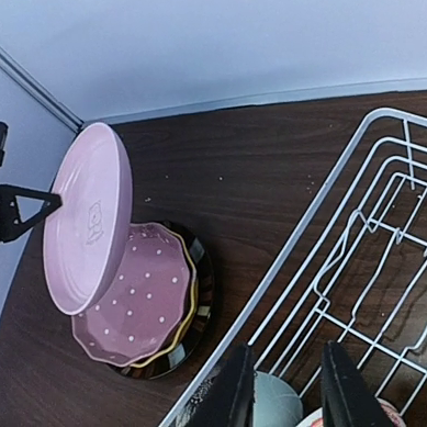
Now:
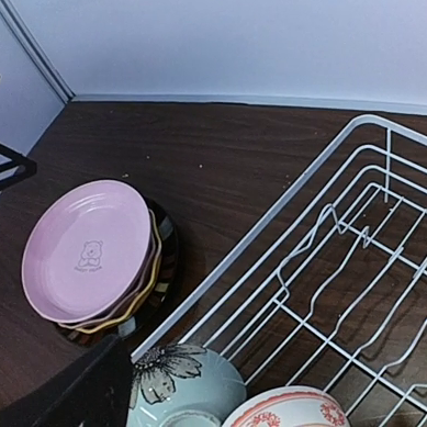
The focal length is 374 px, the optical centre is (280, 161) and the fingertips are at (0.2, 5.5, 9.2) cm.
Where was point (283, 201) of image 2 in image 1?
[316, 204]
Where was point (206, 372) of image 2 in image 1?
[261, 396]
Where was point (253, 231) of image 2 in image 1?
[291, 239]
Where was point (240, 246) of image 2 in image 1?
[281, 257]
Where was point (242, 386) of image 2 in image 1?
[296, 400]
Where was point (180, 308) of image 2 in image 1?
[232, 330]
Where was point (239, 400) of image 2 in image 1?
[297, 415]
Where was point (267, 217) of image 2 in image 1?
[303, 223]
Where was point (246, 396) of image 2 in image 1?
[303, 410]
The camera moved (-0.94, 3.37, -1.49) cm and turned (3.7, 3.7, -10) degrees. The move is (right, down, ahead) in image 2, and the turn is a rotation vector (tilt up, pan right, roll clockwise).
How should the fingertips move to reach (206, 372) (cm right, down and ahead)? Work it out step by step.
Same point in image 1: (261, 396)
Lens distortion: too large to triangulate
Depth by eye: about 26.6 cm
Right of the camera: about -6.0 cm
Down from the camera: about 17.2 cm
Offset = (right, down, depth) - fingertips = (-6.0, 17.2, 26.6) - (0.2, 5.5, 9.2) = (-6.2, 11.7, 17.4) cm
Between the fingers? no
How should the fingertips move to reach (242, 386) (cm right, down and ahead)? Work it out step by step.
Same point in image 1: (296, 400)
Lens distortion: too large to triangulate
Depth by eye: about 28.8 cm
Right of the camera: about -3.4 cm
Down from the camera: about 20.0 cm
Offset = (right, down, depth) - fingertips = (-3.4, 20.0, 28.8) - (0.2, 5.5, 9.2) = (-3.6, 14.5, 19.6) cm
Between the fingers? no
